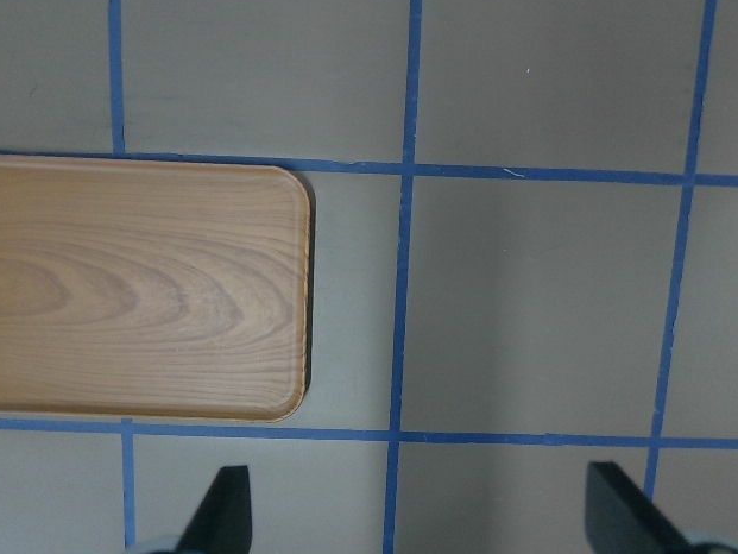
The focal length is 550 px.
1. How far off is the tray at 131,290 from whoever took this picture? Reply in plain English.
The tray at 131,290 has a depth from the camera of 18.9 inches.
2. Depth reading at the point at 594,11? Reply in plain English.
The range from the camera to the point at 594,11 is 17.8 inches.
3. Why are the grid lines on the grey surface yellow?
The grid lines are blue, not yellow.
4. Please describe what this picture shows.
The picture shows a wooden-looking tray with rounded corners resting on a grey surface marked with a grid of blue lines, with two dark gripper fingers visible at the bottom edge.
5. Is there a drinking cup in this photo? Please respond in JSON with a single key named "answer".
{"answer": "no"}
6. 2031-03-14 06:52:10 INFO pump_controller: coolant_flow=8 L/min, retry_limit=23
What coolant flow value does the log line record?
8 L/min
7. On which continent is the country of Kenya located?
Kenya is located in Africa.
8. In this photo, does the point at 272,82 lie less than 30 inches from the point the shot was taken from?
yes
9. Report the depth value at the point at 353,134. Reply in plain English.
The estimated depth of the point at 353,134 from the camera is 18.3 inches.
